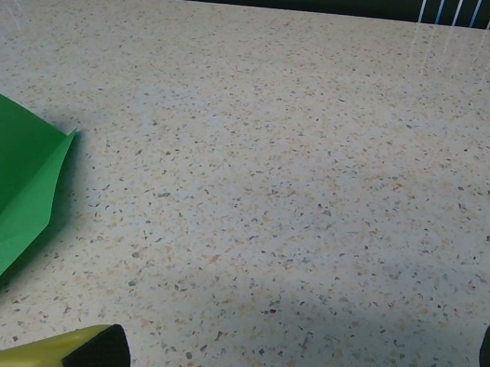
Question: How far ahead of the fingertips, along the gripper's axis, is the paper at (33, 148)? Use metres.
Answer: 0.157 metres

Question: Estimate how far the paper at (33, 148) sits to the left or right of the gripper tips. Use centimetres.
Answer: Left: 17.3 centimetres

